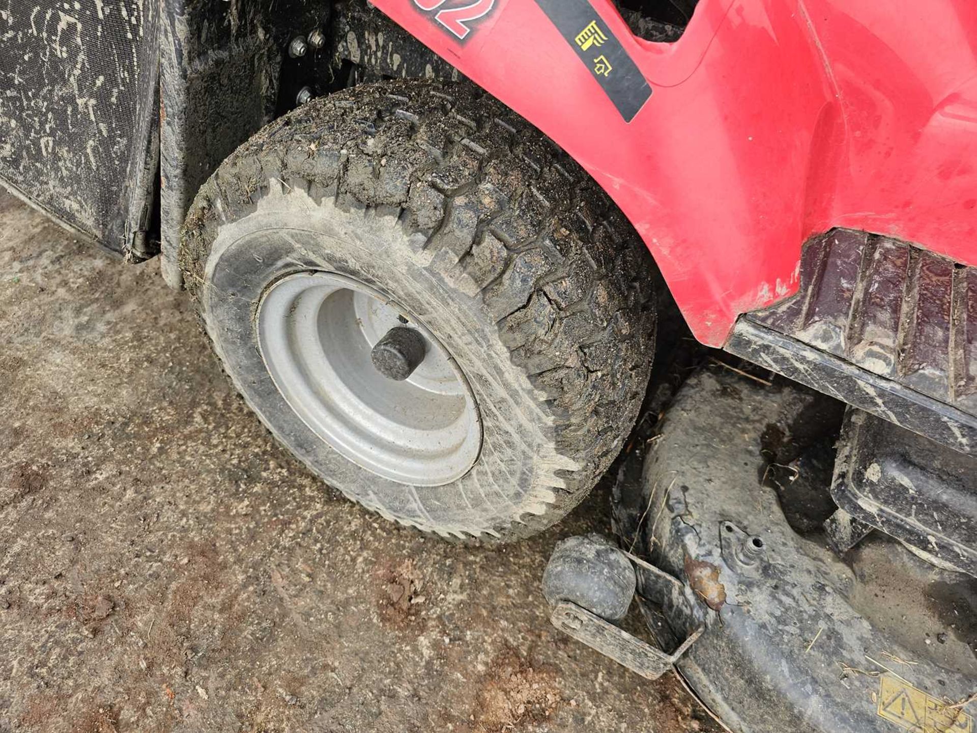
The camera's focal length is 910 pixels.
Ignore everything else; how wide is the black round knob?
1: 1.8 cm
2: 1.1 cm
3: 4.7 cm
4: 2.9 cm
3

Work out how far the black round knob is from the camera's viewpoint.
1: 74.3 cm
2: 30.0 cm
3: 47.2 cm
4: 19.1 cm
1

Find the distance between the black round knob at x=399, y=353 and the metal bracket at x=616, y=640.
1: 29.7 cm
2: 15.8 cm
1

